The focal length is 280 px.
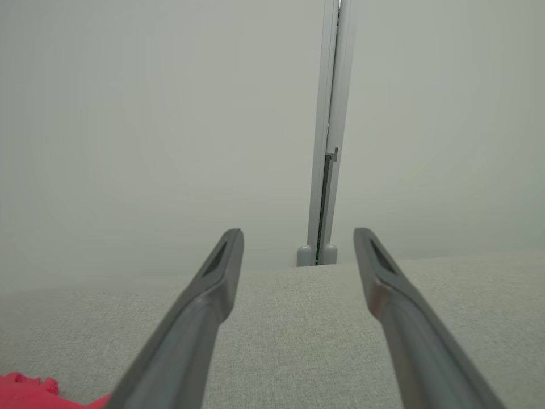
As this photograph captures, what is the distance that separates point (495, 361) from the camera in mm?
229

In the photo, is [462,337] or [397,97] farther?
[397,97]

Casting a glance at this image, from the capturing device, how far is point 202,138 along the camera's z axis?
62.1cm

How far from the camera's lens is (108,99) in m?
0.574

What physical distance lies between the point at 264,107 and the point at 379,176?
0.333 m

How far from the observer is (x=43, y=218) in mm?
631

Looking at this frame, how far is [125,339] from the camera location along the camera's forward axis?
27.9 centimetres

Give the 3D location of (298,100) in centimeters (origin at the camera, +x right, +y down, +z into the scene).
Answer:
(6.1, -22.8, 61.8)

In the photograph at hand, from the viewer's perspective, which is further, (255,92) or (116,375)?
(255,92)

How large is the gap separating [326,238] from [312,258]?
0.226 feet

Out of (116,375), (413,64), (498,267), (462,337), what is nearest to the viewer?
(116,375)

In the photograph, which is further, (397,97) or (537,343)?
(397,97)

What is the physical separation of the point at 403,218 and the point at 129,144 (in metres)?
0.692

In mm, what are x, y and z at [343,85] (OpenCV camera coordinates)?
(161, -267, 620)

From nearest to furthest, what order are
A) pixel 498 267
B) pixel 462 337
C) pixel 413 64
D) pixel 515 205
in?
pixel 462 337, pixel 498 267, pixel 413 64, pixel 515 205

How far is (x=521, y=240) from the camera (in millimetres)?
803

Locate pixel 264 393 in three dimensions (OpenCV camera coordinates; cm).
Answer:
(-0.6, 15.0, 21.5)

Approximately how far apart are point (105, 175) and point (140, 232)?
14.0 centimetres

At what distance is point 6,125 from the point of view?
56.3cm

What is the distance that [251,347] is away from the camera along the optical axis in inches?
10.30

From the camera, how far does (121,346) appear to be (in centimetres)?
27.2

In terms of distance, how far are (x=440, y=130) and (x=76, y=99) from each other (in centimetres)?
80.3

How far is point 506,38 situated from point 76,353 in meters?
0.981
